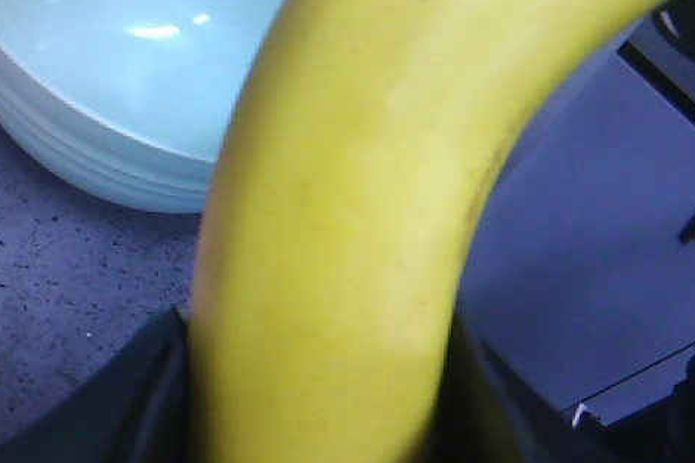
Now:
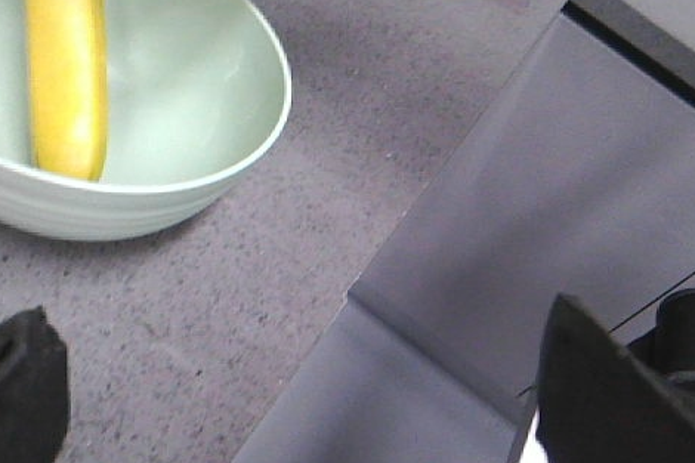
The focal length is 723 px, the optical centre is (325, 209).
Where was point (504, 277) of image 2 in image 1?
[513, 314]
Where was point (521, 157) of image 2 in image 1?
[548, 195]
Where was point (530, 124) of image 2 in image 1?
[562, 163]
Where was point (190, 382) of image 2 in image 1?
hidden
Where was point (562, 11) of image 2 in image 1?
[617, 52]
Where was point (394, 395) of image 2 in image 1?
hidden
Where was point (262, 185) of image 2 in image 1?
hidden
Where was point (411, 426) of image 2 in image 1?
hidden
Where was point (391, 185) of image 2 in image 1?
hidden
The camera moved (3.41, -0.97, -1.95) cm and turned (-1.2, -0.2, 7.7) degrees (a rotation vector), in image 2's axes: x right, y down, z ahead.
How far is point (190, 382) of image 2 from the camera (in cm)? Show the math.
In image 1: hidden, so can't triangulate
Depth ≈ 35.7 cm
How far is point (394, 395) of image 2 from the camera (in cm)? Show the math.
In image 1: hidden, so can't triangulate
Depth ≈ 146.5 cm
